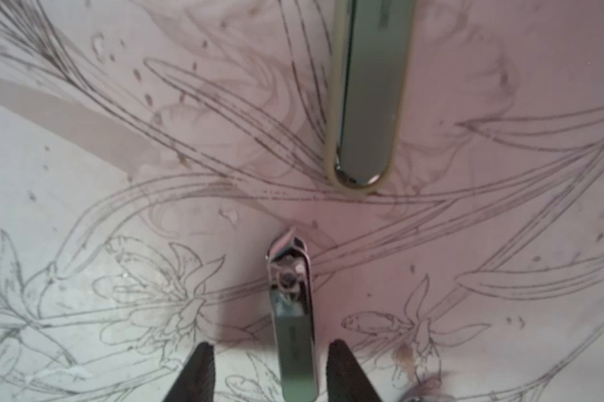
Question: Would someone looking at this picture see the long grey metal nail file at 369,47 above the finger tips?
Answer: Yes.

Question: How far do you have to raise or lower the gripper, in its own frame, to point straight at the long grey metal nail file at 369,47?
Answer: Up: 8.0cm.

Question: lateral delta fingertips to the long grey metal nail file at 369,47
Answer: Right: 2.3cm.

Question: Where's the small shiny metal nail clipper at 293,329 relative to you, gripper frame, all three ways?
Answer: Right: 0.6cm; up: 1.1cm; forward: 0.2cm.

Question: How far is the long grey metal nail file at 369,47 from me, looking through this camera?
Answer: 7.5cm.

